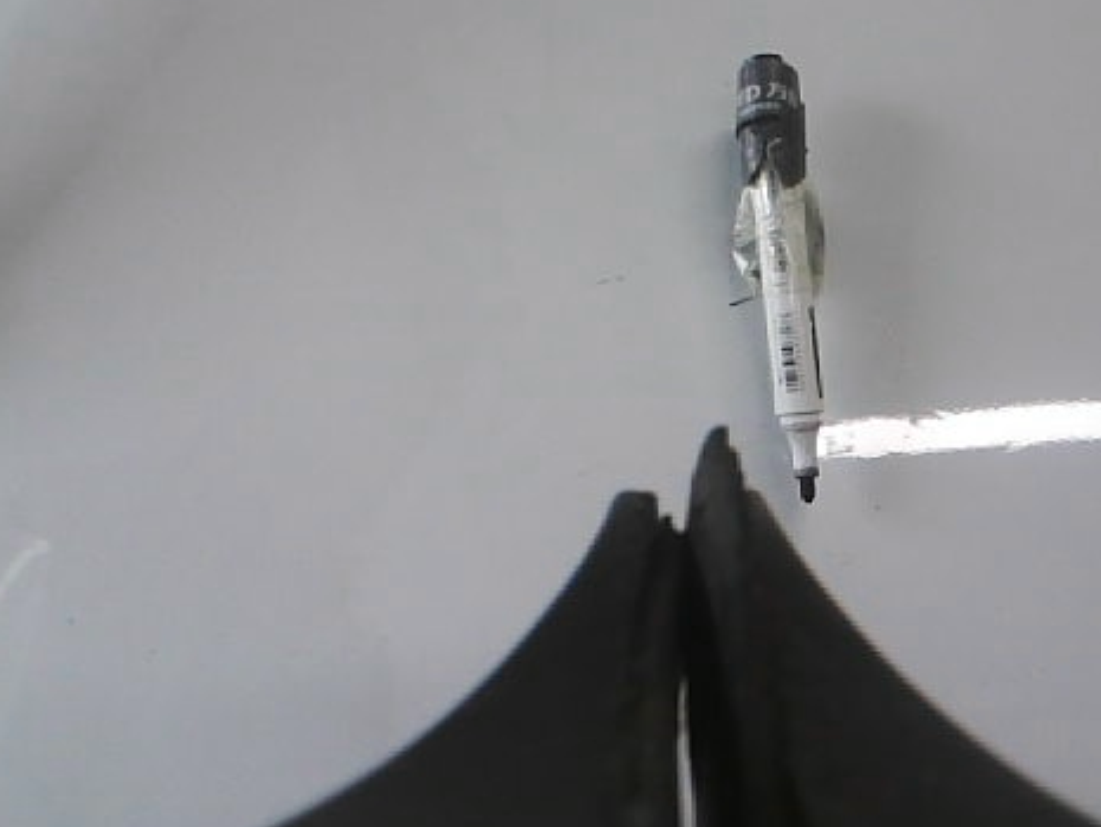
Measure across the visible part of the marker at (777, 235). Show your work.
True size ~ 11.0 cm
Edge pixels: (777, 55), (777, 418)
Apparent size = 418 - 55 = 363 px
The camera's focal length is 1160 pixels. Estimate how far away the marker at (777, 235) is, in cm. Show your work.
Distance = focal length * true size / apparent size = 1160 * 11.0 / 363 = 35.2 cm
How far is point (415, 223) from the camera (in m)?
0.38
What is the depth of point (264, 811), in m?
0.35
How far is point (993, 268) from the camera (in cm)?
37.1
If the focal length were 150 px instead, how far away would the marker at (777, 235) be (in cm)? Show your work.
Distance = focal length * true size / apparent size = 150 * 11.0 / 363 = 4.5 cm
